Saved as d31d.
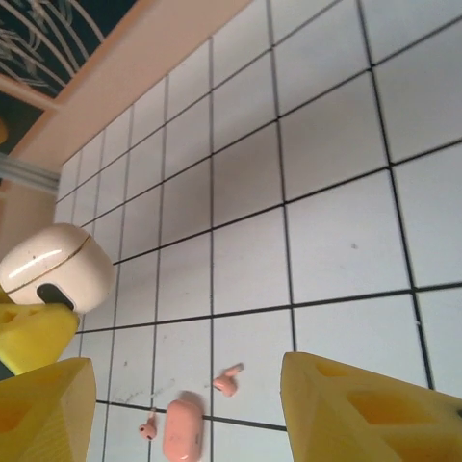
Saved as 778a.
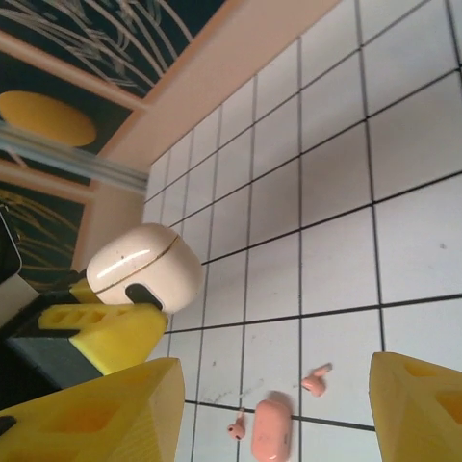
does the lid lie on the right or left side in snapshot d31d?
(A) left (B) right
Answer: (A)
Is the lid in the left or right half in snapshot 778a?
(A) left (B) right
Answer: (A)
